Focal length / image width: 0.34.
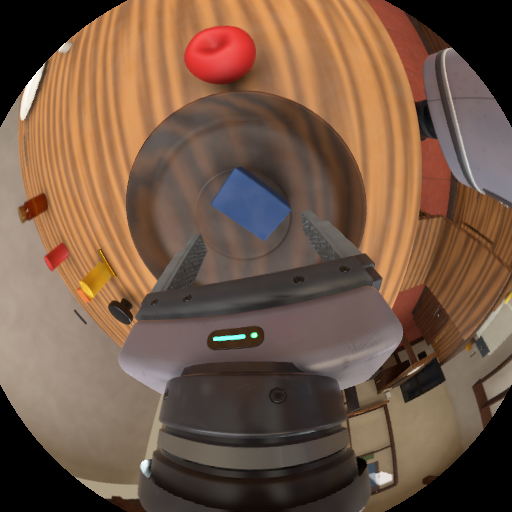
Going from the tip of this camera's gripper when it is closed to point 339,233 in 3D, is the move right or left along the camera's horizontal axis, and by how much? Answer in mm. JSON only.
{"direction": "right", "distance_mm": 65}

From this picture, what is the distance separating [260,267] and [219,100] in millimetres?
271

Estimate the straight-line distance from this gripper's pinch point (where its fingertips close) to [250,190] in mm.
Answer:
55

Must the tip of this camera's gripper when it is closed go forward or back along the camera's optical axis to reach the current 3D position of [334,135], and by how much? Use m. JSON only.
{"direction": "back", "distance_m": 0.034}

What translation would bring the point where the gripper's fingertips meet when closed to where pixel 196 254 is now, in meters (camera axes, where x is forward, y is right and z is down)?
(-0.023, -0.053, 0.025)

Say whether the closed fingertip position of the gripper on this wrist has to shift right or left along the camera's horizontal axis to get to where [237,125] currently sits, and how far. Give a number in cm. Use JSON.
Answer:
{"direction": "left", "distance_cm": 2.0}

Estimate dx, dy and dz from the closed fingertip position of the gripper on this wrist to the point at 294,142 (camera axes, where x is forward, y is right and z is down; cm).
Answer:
(0.8, 5.6, -12.5)

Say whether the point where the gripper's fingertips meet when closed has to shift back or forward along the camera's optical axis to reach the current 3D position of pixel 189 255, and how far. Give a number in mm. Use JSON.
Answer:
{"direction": "back", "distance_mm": 38}

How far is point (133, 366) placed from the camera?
0.04 metres

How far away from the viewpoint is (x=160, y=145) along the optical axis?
175 millimetres

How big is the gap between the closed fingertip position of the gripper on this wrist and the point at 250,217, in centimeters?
4.1

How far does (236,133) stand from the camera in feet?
0.63

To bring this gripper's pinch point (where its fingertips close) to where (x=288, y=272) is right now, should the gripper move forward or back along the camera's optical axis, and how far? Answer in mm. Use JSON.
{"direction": "back", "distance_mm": 109}

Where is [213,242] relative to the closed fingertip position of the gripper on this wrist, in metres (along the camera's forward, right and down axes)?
(0.114, -0.071, 0.002)

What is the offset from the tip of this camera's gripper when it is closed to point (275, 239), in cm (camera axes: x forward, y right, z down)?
(10.5, 3.7, -0.2)

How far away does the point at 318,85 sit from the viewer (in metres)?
0.15

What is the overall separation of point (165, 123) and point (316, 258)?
0.31m

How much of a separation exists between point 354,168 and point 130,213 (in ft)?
1.06

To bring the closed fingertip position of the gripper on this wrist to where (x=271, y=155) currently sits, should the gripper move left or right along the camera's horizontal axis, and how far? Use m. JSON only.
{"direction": "right", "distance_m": 0.026}

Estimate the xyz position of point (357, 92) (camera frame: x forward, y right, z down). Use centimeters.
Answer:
(14.8, 15.9, -25.7)
